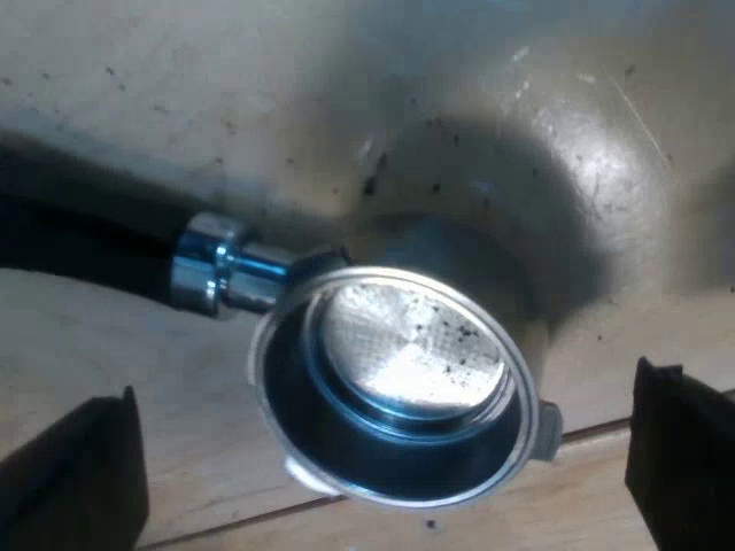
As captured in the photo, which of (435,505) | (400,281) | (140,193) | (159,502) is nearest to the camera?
(400,281)

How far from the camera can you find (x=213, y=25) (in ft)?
0.515

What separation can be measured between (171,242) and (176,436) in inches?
3.89

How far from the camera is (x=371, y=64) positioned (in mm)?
148

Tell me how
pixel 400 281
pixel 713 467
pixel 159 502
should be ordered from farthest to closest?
pixel 159 502 > pixel 400 281 > pixel 713 467

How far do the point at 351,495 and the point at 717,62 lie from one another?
0.364 ft

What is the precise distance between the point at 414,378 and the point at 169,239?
6.7 cm

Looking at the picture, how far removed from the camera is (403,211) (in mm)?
162

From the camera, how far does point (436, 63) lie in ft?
0.466

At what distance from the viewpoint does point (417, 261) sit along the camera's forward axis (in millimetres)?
128

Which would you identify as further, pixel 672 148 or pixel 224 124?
pixel 224 124

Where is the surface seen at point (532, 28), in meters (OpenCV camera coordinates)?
(0.029, -0.049, 0.132)

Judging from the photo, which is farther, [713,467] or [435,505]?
[435,505]

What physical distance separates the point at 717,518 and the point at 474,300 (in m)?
0.051

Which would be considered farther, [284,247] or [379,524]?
[379,524]

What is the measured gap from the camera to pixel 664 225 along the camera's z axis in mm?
141

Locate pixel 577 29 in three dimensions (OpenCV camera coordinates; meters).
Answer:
(0.036, -0.047, 0.129)

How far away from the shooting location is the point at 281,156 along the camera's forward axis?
0.549 ft

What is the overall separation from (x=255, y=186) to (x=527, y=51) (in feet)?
0.243

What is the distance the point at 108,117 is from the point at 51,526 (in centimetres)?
12.9

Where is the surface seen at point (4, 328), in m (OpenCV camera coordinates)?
(-0.130, 0.014, 0.247)

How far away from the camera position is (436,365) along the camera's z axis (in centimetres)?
15.4

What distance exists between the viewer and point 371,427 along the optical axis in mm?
162
